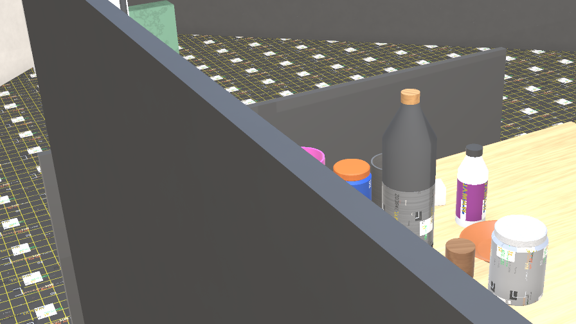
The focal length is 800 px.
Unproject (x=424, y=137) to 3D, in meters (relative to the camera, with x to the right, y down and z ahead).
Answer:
(0.216, -0.038, 1.271)

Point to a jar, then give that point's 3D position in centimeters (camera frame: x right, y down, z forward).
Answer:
(518, 260), at (35.1, 14.9, 122.6)

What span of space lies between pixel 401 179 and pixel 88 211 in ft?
1.611

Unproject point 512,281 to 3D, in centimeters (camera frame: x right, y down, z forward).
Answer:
(34.8, 18.6, 124.6)

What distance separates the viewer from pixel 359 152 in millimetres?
1973

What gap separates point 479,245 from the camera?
4.675 ft

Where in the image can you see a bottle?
(410, 168)

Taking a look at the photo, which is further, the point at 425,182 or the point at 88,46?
the point at 425,182

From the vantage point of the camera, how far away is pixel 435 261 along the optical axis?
1.195ft

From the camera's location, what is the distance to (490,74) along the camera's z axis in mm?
2074

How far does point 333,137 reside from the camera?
1.919 meters

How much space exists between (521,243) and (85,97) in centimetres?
67.7

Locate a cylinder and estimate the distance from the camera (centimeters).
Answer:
(461, 254), 130.9 centimeters

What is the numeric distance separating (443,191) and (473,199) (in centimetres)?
10.2

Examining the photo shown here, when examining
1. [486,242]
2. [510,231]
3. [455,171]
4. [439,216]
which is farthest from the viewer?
[455,171]

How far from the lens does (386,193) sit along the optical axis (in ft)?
4.351

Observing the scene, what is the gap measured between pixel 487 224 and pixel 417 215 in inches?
8.21

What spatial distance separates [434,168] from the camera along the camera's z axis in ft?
4.294

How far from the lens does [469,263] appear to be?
1320 mm

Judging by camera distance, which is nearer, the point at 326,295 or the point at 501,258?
the point at 326,295
